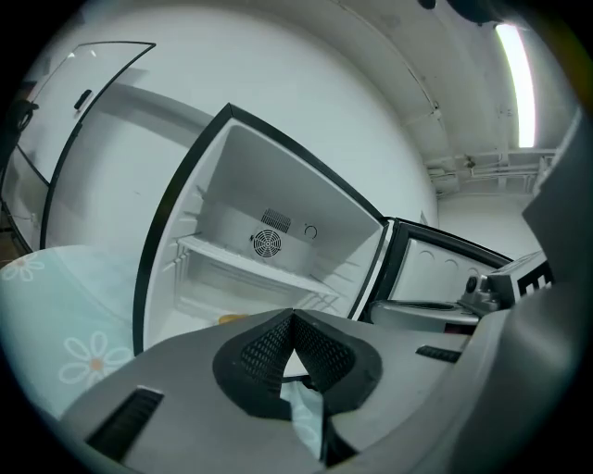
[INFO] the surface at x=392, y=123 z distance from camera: 104 cm
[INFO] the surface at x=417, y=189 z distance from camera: 133 cm
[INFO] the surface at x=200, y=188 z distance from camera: 18 cm
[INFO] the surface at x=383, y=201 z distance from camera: 99 cm
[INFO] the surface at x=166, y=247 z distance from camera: 15 cm
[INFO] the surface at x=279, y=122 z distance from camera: 59 cm
